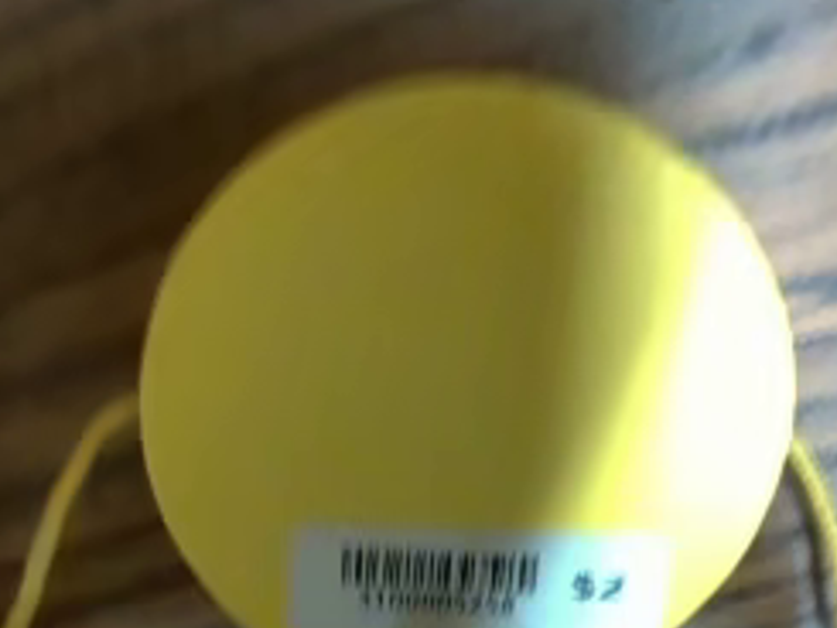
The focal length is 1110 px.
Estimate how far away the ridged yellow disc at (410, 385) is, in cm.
8.3
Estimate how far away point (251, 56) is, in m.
0.084
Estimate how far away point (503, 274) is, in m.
0.080
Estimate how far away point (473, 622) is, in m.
0.089
